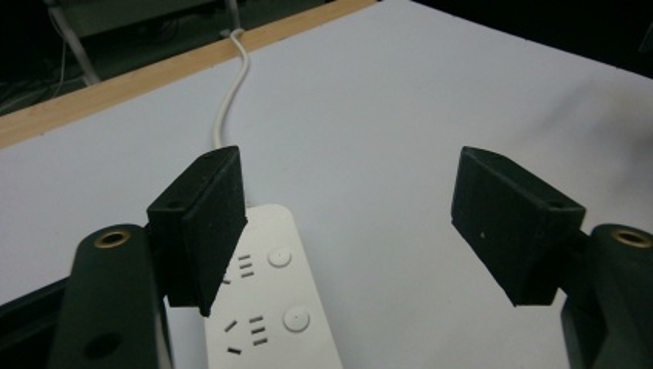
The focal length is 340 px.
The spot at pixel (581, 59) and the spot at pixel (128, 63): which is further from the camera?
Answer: spot at pixel (128, 63)
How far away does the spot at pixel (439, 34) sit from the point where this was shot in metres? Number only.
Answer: 0.528
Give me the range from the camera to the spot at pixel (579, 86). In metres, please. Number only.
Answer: 0.425
